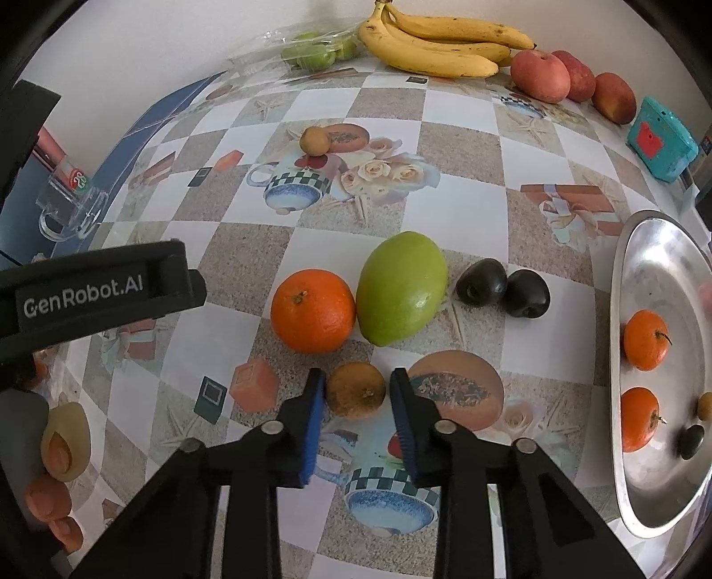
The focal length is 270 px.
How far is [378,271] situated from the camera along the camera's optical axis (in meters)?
0.11

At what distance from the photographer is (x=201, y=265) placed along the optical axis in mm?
171

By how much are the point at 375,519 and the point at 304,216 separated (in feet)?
0.59

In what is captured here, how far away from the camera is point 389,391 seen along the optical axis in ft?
0.41

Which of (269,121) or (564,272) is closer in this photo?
(564,272)

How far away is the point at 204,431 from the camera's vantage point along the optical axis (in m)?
0.13

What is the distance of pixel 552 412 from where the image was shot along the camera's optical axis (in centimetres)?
10.8

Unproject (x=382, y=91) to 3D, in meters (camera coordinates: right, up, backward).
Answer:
(0.027, 0.212, -0.207)

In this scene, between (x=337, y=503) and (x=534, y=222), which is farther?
(x=534, y=222)

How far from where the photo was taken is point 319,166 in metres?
0.18

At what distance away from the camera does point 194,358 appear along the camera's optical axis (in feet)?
0.48

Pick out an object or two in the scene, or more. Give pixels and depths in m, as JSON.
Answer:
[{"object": "small brown fruit", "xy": [356, 390], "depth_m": 0.106}]

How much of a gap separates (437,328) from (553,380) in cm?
7.3

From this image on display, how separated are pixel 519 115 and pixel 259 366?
0.30 meters

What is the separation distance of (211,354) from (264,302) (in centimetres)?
4.6

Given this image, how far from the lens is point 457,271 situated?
142 mm

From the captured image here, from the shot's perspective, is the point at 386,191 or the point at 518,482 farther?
the point at 386,191

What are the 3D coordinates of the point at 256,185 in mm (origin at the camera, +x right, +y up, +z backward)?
(-76, 94, -188)
